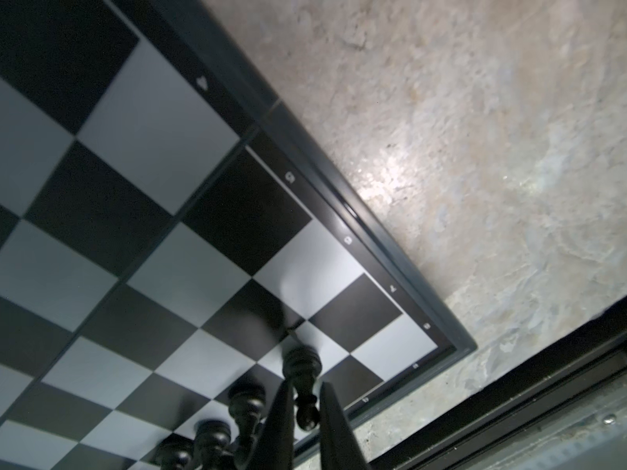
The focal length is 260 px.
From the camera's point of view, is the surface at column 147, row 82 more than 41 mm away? Yes.
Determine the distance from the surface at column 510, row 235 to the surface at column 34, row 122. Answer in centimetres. 16.8 cm.
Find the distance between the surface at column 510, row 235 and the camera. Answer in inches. 4.8 in.
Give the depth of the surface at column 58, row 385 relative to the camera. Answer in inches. 3.7 in.
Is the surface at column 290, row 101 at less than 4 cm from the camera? No.
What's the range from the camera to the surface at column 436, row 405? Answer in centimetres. 17.5 cm.
